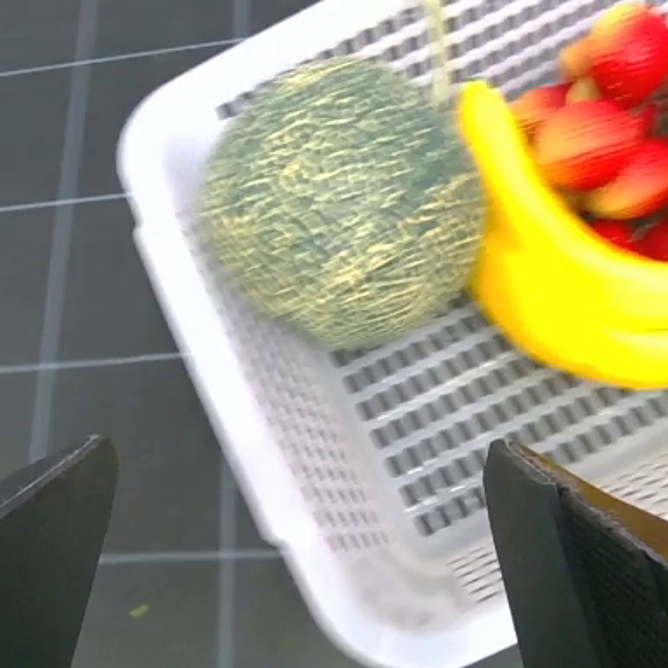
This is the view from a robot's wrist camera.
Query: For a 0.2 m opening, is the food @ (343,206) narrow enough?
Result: Yes.
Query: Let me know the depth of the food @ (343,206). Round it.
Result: Approximately 24 cm.
